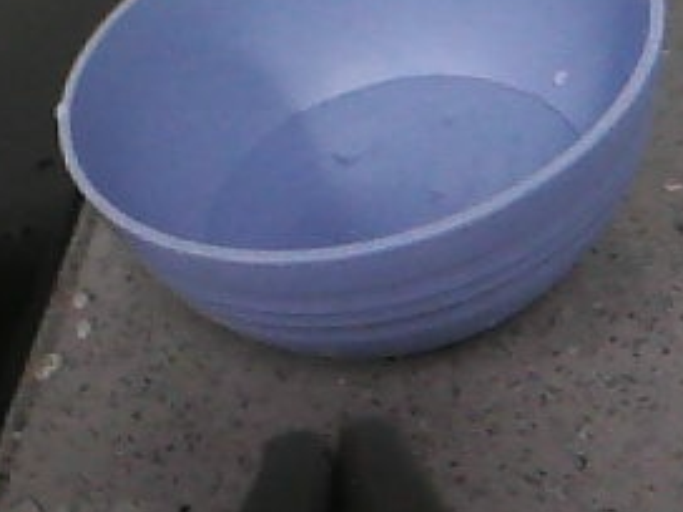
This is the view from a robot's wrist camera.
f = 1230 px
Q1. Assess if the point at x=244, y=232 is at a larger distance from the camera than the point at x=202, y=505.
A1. Yes.

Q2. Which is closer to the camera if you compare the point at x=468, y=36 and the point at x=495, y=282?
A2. The point at x=495, y=282 is nearer.

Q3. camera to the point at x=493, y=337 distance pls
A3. The point at x=493, y=337 sits about 31.3 centimeters away.

